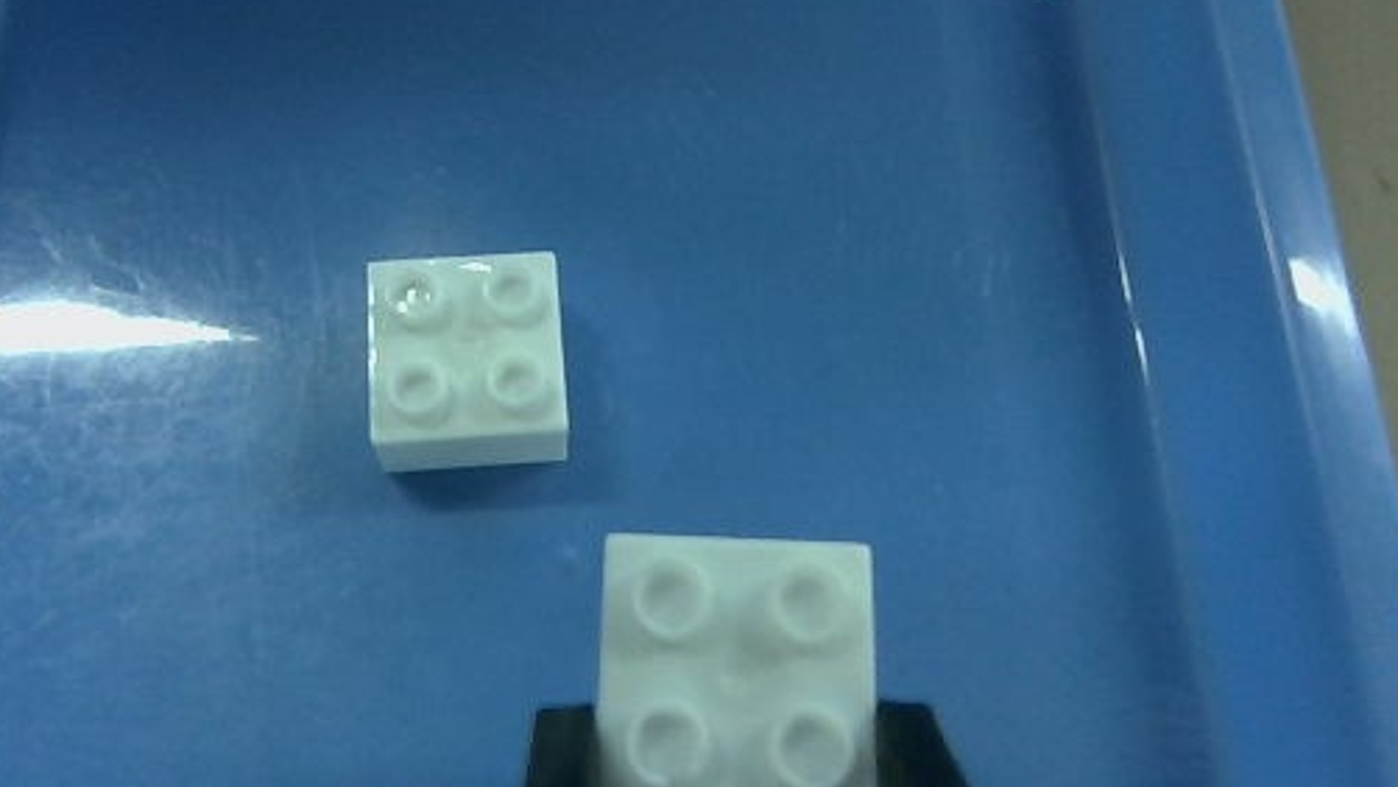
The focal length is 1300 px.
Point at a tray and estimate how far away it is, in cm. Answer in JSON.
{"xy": [844, 23], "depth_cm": 26.8}
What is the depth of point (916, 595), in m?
0.23
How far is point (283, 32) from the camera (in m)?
0.26
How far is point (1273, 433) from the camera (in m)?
0.21
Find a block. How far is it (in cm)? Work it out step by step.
Position in the image: (738, 696)
Edges: (601, 676), (874, 687)
Size in the image = √((874 - 601)² + (687 - 676)²) = 273 px
True size ≈ 3.1 cm
Distance from the camera = focal length × true size / size in the image = 1300 × 3.1 / 273 = 14.8 cm
